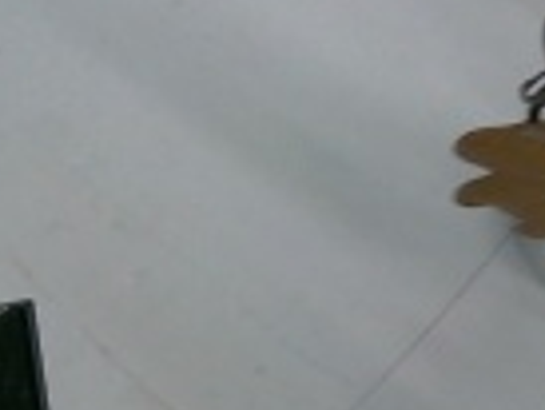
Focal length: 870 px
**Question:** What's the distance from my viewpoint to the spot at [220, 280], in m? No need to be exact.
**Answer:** I'd estimate 0.27 meters.

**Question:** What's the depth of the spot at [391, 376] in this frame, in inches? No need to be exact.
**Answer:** 10 inches from the camera.

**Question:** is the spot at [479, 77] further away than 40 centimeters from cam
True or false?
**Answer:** false

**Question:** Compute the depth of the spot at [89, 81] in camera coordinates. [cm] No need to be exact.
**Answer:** Depth: 32 centimeters.

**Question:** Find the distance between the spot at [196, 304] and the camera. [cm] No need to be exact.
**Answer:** It's roughly 27 centimeters from the lens.

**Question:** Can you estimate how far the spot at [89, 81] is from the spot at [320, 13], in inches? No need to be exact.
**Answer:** 3 inches

